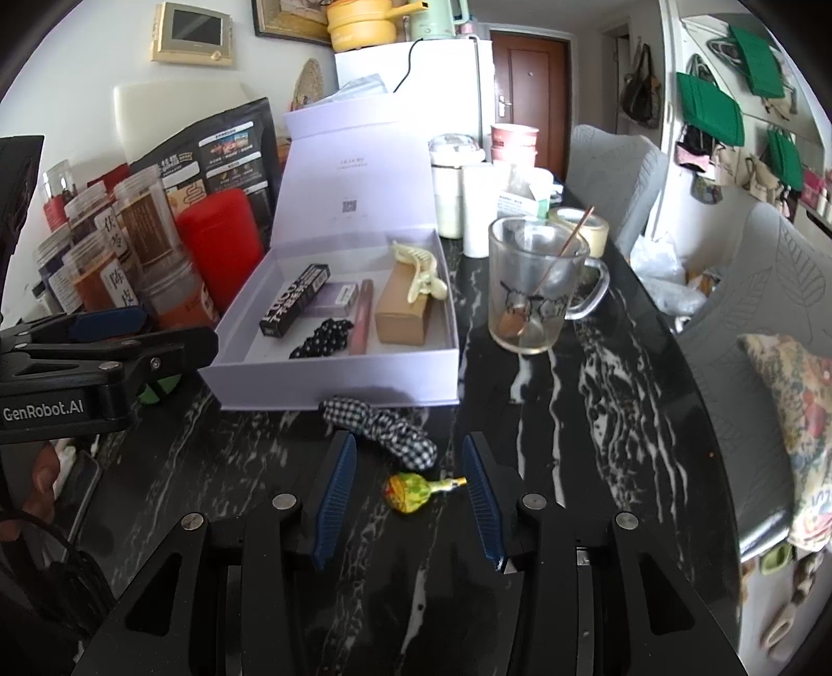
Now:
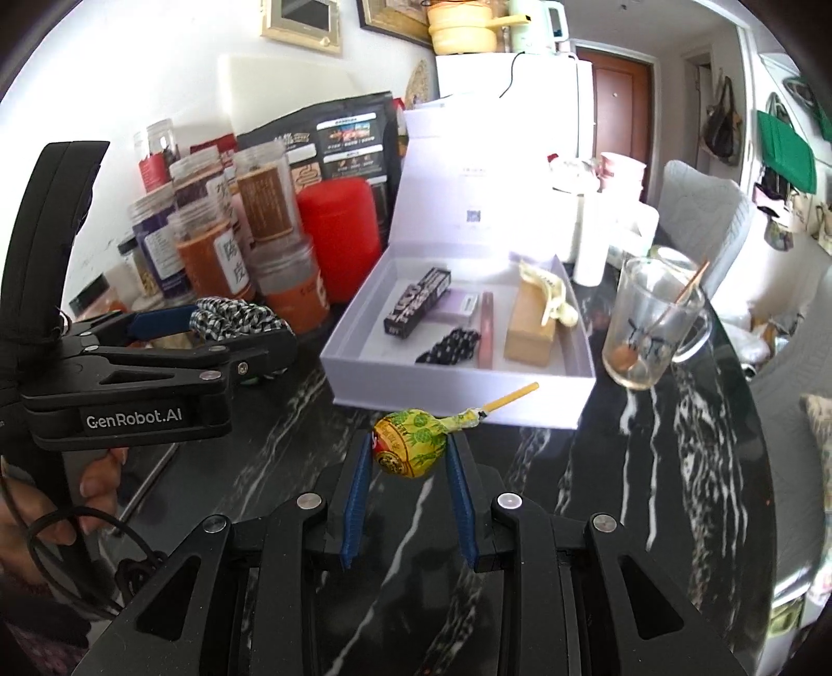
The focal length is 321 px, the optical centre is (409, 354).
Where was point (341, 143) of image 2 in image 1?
[222, 156]
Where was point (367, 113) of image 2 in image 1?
[245, 122]
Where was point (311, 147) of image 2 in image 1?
[194, 165]
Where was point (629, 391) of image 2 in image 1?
[522, 357]
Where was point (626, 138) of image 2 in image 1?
[543, 115]
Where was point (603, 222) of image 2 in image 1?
[485, 191]
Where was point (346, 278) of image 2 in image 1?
[229, 287]
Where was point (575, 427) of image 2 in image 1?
[456, 402]
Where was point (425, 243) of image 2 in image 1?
[304, 241]
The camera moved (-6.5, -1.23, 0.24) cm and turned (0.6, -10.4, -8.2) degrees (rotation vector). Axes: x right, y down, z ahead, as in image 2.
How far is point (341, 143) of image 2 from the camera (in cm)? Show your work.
Match in image 1: (222, 156)
Lens distortion: too large to triangulate
Depth ≈ 38.2 cm
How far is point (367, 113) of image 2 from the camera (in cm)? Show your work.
Match in image 1: (245, 122)
Lens distortion: too large to triangulate
Depth ≈ 36.5 cm
